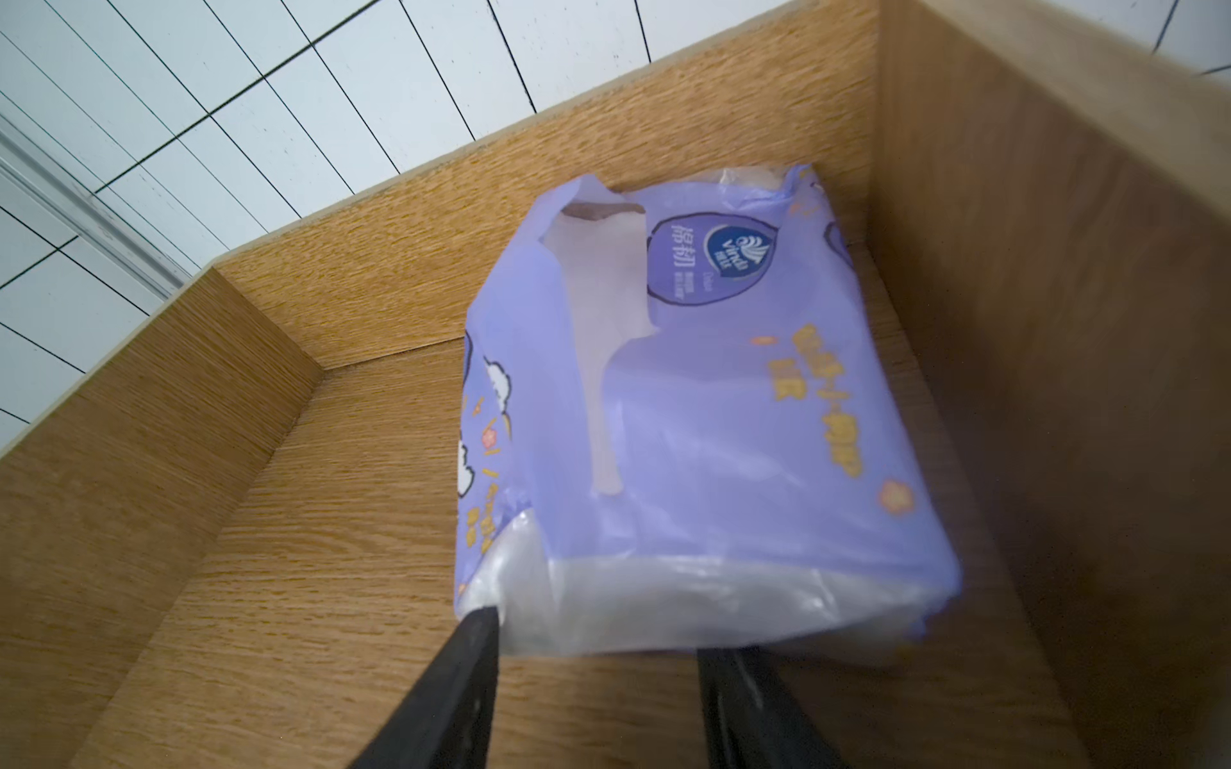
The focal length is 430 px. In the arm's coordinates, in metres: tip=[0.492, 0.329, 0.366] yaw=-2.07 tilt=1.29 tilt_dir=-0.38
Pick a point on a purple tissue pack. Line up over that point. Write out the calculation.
Purple tissue pack: at (700, 411)
Spot straight below the gripper: (604, 630)
Offset right in the image ≈ 0.033 m
Offset up in the image ≈ 0.023 m
Image right, in the arm's axes = (cos(yaw), sin(yaw)) = (cos(-2.07), sin(-2.07)) = (-0.479, -0.878)
Image up, in the arm's axes = (-sin(yaw), cos(yaw)) = (0.878, -0.479)
Move = offset right · image right + offset up · image up = 0.033 · (-0.479, -0.878) + 0.023 · (0.878, -0.479) = (0.004, -0.040) m
Goal = tip + move = (0.492, 0.329) + (0.004, -0.040) = (0.496, 0.289) m
Length of the move = √(0.004² + (-0.040)²) = 0.040 m
Lined up to begin with (within 0.02 m)? 0.040 ≥ 0.02, so no
